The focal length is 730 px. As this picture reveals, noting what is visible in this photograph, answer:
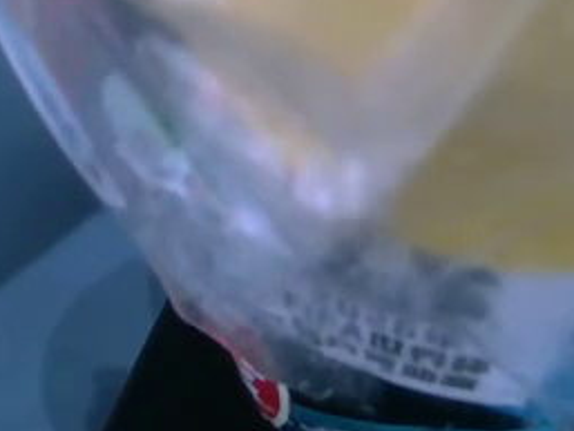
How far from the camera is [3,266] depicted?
282 millimetres

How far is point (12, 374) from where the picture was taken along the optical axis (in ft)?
0.853

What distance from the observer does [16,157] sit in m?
0.310

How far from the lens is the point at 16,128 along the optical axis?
0.319 meters

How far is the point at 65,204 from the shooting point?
29.7cm

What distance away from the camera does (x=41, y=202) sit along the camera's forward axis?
29.8cm
